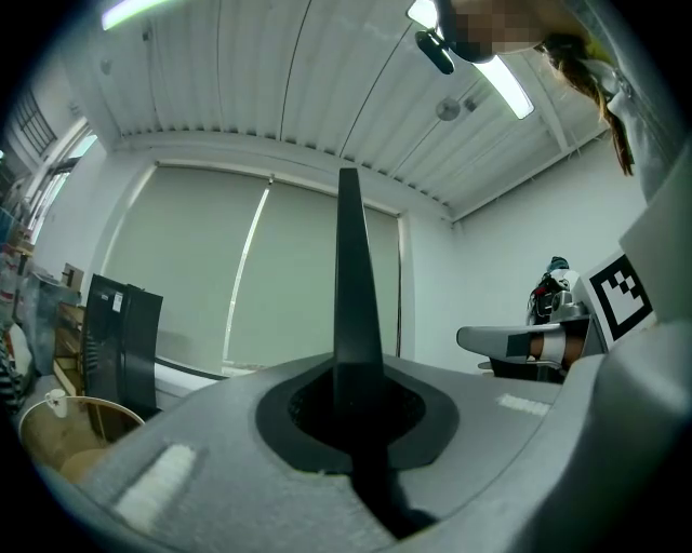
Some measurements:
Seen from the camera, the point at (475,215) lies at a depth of 206.2 centimeters.
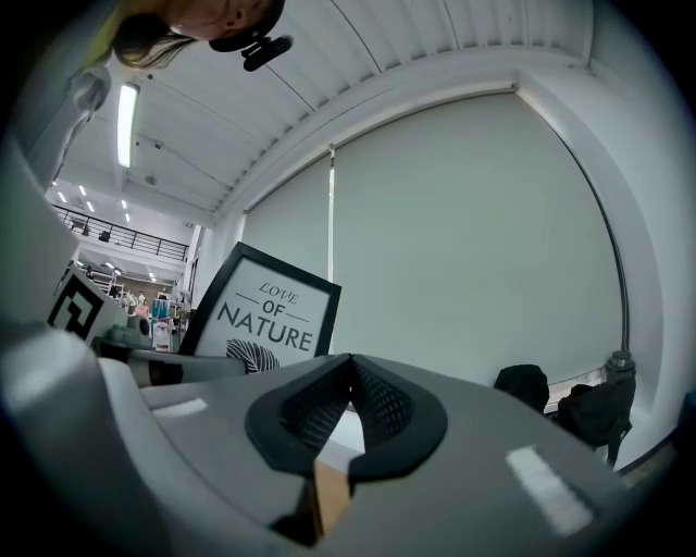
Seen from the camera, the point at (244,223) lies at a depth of 215.5 centimeters.
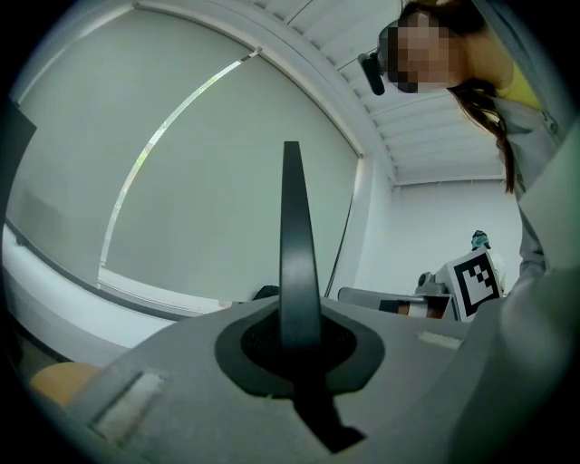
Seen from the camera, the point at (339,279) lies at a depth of 135.1 centimeters.
